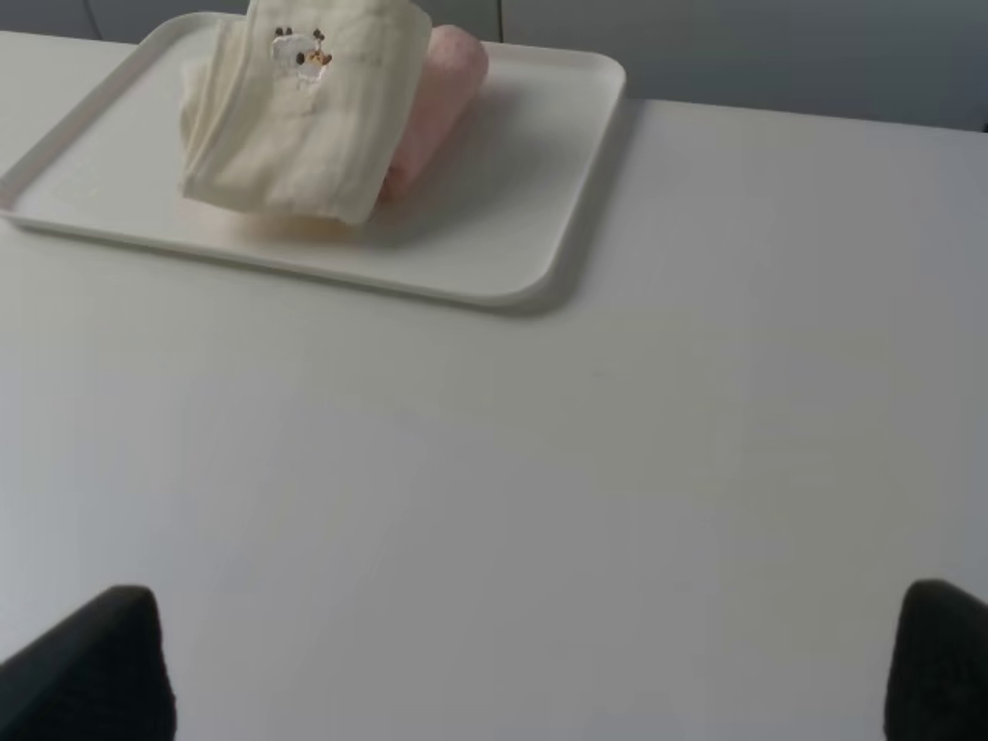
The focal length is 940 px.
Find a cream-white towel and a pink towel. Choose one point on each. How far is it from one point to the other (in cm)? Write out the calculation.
Cream-white towel: at (289, 130), depth ≈ 52.8 cm
Pink towel: at (454, 70), depth ≈ 59.2 cm
Gap across the image ≈ 10.4 cm
Depth gap = 59.2 - 52.8 = 6.4 cm
Total distance = √(gap across the image² + depth gap²) = √(10.4² + 6.4²) = 12.2 cm
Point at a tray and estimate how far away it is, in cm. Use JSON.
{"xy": [479, 235], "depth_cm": 54.1}
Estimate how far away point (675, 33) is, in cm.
66.2
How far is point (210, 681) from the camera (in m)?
0.383
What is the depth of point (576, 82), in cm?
62.9
